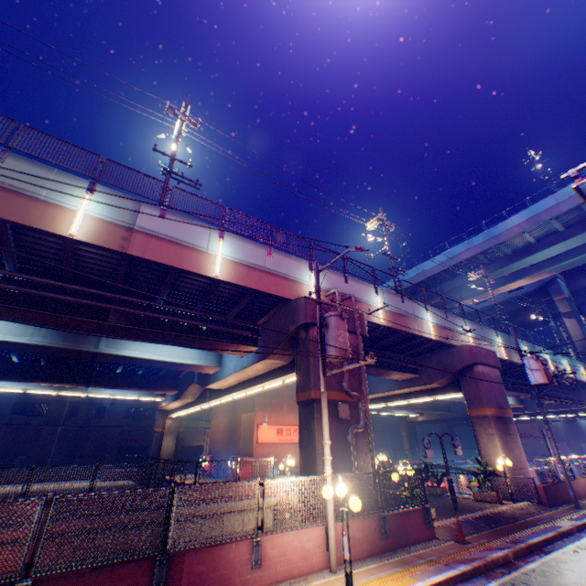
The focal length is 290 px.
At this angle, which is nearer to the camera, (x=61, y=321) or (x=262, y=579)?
(x=262, y=579)

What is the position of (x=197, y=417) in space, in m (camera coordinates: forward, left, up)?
(48.34, 15.79, -20.62)

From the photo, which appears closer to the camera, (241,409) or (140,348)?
(140,348)

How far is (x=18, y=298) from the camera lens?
1115 centimetres

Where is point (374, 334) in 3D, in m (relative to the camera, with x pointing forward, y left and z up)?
(19.61, -5.48, -2.79)

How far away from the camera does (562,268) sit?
3812 cm

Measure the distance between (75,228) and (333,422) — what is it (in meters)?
11.8

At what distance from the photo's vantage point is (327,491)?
24.3ft

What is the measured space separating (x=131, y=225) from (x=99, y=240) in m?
1.28

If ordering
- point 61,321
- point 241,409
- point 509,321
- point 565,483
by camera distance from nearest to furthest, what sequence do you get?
point 61,321, point 565,483, point 241,409, point 509,321

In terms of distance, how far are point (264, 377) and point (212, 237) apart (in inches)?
356

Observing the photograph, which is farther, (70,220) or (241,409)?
(241,409)

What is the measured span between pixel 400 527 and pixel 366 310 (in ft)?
32.5

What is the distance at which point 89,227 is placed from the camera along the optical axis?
33.6 feet

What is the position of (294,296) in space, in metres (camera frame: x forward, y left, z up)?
(14.31, -0.07, -0.16)

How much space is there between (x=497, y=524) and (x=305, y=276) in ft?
44.5

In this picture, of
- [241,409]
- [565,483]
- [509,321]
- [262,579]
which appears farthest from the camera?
[509,321]

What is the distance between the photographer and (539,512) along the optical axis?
14.3 meters

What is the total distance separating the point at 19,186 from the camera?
952 centimetres

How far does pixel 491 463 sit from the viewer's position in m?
18.1

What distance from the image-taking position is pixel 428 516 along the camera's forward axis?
10.7 meters

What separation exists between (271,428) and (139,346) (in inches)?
627

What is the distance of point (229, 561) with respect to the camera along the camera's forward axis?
6.92m
